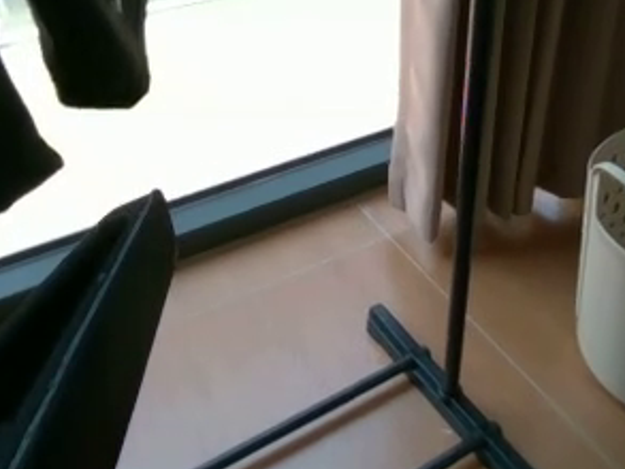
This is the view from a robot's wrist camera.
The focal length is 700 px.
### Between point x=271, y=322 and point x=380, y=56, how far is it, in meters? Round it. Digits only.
0.6

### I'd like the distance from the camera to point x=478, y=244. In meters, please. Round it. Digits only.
1.3

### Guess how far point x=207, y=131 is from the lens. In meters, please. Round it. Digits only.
1.3

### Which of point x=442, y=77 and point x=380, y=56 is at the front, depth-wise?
point x=442, y=77

